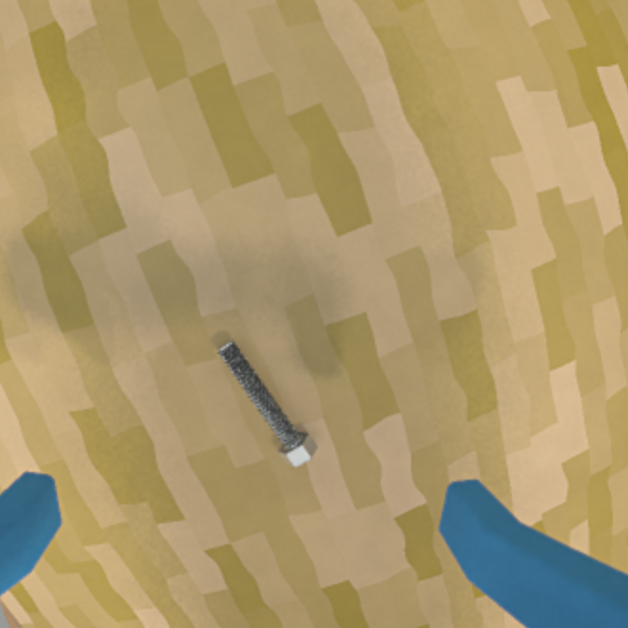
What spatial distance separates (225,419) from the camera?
0.605ft

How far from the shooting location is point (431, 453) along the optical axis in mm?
195

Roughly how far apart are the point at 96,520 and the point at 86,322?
0.313 feet

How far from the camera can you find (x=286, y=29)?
0.518 feet

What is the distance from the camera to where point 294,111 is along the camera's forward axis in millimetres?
164

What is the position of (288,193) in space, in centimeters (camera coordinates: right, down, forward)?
(-0.9, -4.4, 17.0)

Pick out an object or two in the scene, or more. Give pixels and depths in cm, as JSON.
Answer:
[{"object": "bolt", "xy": [269, 406], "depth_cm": 17.5}]

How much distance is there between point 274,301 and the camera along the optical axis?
0.581ft

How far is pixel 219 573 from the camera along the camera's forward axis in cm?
20.0

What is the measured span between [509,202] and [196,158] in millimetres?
123

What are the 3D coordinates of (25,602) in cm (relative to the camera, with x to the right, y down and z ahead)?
(-15.5, 16.7, 19.8)

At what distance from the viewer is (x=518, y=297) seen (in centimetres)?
18.6

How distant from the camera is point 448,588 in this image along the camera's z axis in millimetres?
213
